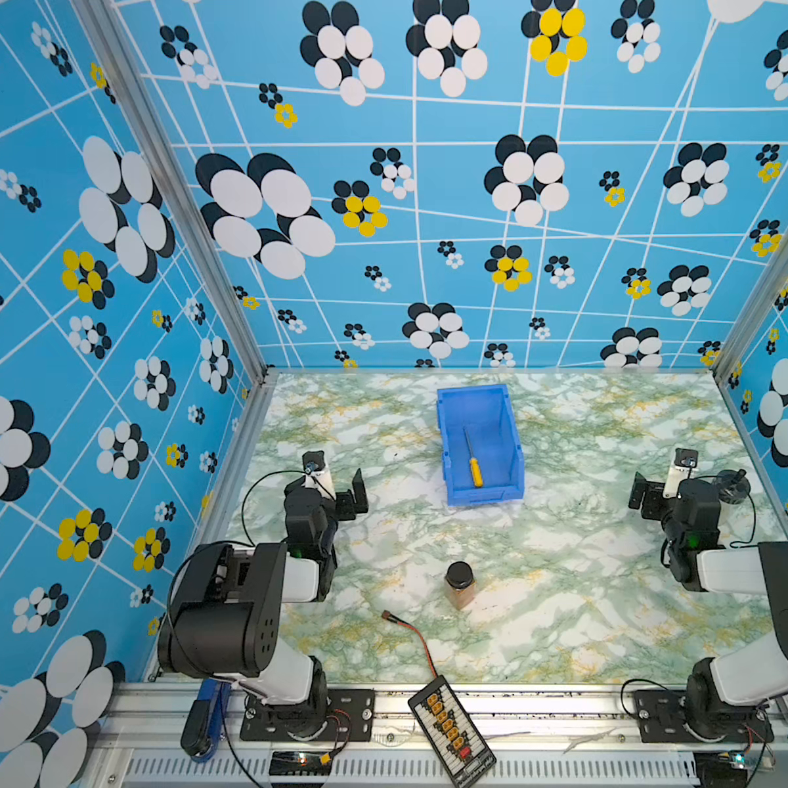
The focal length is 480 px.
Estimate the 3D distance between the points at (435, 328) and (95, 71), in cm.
73.0
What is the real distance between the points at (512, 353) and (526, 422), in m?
0.208
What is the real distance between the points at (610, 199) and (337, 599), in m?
0.908
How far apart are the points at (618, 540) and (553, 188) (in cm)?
68.6
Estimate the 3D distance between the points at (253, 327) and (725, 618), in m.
1.160
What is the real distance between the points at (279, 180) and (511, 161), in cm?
43.2
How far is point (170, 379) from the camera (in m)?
0.909
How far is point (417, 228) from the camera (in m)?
0.983
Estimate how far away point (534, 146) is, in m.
0.862
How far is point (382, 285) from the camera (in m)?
1.082
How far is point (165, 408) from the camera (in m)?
0.900
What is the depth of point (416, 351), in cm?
122.6
